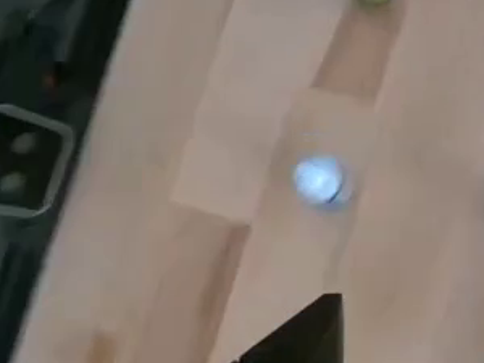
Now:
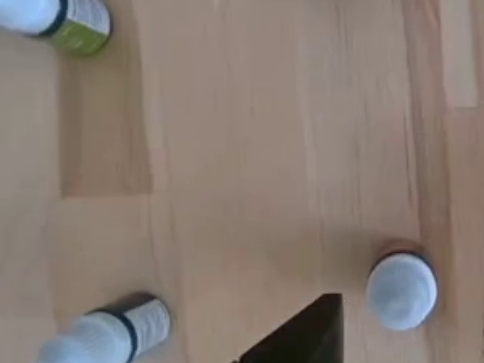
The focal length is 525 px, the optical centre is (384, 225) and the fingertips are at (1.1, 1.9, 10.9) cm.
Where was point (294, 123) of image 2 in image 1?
out of view
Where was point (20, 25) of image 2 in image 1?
out of view
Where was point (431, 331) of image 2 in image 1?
out of view
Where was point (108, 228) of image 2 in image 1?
[336, 117]
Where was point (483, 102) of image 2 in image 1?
out of view
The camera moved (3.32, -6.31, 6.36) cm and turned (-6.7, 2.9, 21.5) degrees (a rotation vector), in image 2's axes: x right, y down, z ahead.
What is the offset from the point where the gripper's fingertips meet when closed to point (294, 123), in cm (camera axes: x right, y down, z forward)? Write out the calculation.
Same point in image 1: out of view, so can't triangulate
Depth: about 16.2 cm
Right of the camera = (x - centre x) * depth / focal length = (294 - 384) * 16.2 / 525 = -2.8 cm
Down from the camera = (y - centre y) * depth / focal length = (123 - 225) * 16.2 / 525 = -3.1 cm
From the fingertips = (right, down, depth) - fingertips = (-2.8, -3.1, 16.2) - (1.1, 1.9, 10.9) = (-3.9, -5.0, 5.3) cm
Is that point where the fingertips would close? no
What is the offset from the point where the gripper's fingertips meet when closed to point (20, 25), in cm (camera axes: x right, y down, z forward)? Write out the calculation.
Same point in image 1: out of view, so can't triangulate
Depth: about 13.4 cm
Right of the camera = (x - centre x) * depth / focal length = (20 - 384) * 13.4 / 525 = -9.3 cm
Down from the camera = (y - centre y) * depth / focal length = (25 - 225) * 13.4 / 525 = -5.1 cm
From the fingertips = (right, down, depth) - fingertips = (-9.3, -5.1, 13.4) - (1.1, 1.9, 10.9) = (-10.4, -7.0, 2.5) cm
Is that point where the fingertips would close? no
